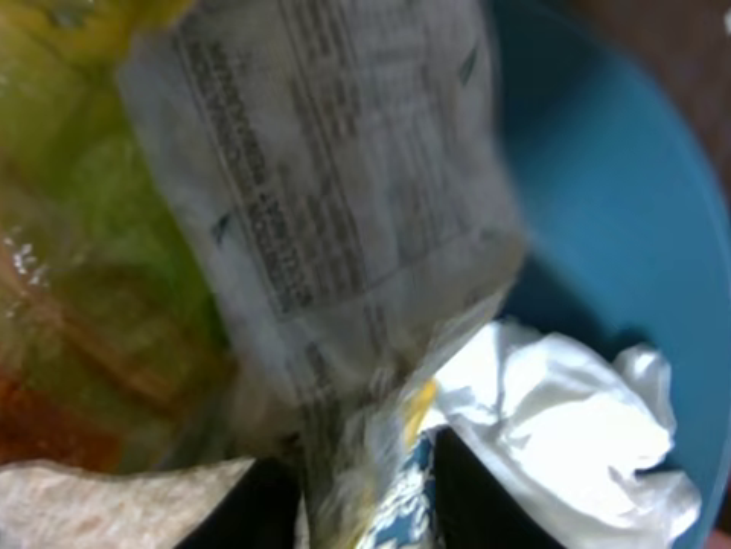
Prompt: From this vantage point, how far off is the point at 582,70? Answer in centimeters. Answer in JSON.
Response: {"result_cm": 9.5}

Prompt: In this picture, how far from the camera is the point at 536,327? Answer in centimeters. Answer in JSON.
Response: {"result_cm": 15.0}

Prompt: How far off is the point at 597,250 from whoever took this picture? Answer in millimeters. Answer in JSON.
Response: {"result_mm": 129}

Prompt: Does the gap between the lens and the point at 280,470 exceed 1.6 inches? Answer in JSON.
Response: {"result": true}

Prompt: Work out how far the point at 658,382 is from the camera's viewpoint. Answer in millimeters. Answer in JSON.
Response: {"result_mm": 129}

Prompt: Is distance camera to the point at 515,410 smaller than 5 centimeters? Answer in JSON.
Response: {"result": false}

